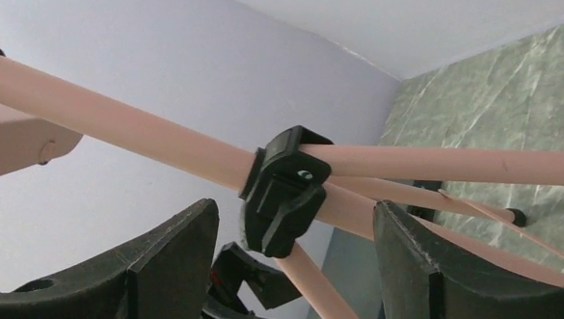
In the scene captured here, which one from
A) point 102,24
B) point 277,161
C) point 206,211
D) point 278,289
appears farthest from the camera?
point 102,24

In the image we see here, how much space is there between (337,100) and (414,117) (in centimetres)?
20.1

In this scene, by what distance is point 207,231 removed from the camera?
0.133m

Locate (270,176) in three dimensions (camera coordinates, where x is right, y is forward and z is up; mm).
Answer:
(-5, 177, -7)

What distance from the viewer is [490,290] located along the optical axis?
0.062m

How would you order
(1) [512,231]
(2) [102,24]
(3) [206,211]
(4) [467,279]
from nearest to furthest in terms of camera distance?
1. (4) [467,279]
2. (3) [206,211]
3. (1) [512,231]
4. (2) [102,24]

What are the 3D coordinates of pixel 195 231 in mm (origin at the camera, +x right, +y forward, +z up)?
(-24, 120, -20)

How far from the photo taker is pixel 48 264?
84.4 cm

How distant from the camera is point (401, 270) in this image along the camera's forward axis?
0.095 metres

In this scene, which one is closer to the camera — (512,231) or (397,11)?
(512,231)

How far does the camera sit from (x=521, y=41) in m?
0.526

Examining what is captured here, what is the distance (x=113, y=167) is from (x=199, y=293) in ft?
2.618

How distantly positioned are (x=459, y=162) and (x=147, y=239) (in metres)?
0.115

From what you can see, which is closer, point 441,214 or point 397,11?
point 441,214

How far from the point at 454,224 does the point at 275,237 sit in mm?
419

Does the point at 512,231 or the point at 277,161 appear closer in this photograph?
the point at 277,161

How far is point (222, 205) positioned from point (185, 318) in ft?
2.580

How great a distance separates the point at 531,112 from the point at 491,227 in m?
0.142

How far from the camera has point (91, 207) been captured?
33.59 inches

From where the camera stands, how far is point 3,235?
0.831m

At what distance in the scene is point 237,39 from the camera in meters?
0.887

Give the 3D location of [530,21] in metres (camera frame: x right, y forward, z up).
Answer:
(0.306, 0.489, 0.170)

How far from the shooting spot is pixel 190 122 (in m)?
0.877
